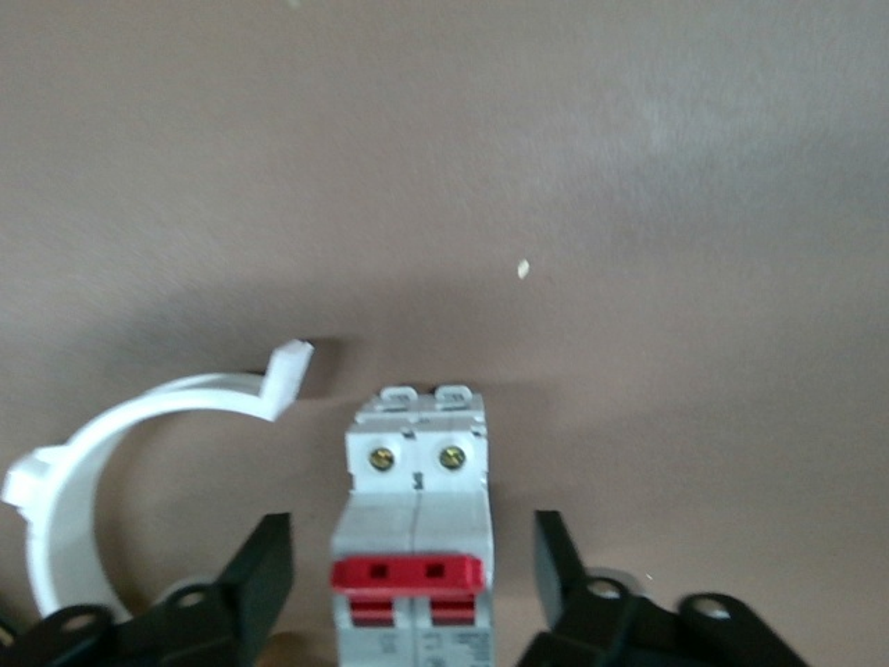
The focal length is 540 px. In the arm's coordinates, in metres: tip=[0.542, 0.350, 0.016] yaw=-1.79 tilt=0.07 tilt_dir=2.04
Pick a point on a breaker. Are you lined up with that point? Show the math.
Breaker: pixel (414, 487)
Where the gripper would land: (412, 531)
Offset right in the picture ≈ 0.004 m
Offset up in the picture ≈ 0.025 m
Picture right, in the arm's axes = (cos(yaw), sin(yaw)) = (cos(-1.79), sin(-1.79)) = (-0.217, -0.976)
Picture up, in the arm's axes = (-sin(yaw), cos(yaw)) = (0.976, -0.217)
Move = offset right × picture right + offset up × picture up = 0.004 × (-0.217, -0.976) + 0.025 × (0.976, -0.217) = (0.024, -0.009) m
Goal = tip + move = (0.542, 0.350) + (0.024, -0.009) = (0.566, 0.341) m
Length of the move = √(0.024² + (-0.009)²) = 0.026 m
Lined up (within 0.02 m)? 0.026 ≥ 0.02, so no
